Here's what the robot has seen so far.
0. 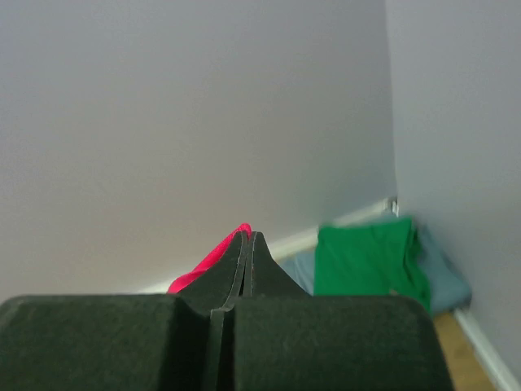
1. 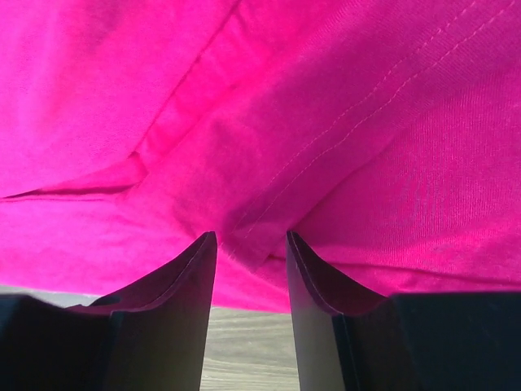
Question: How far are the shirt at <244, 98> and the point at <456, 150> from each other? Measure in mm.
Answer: ~82 millimeters

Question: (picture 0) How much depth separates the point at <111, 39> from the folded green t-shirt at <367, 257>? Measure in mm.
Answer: ~189 millimeters

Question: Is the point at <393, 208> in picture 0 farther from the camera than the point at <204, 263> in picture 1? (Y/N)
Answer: Y

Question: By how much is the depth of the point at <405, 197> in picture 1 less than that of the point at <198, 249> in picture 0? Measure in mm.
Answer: 610 millimeters

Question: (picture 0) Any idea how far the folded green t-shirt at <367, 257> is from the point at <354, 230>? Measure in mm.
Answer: ~65 millimeters

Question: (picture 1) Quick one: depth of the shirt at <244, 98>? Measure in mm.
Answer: ~122 millimeters

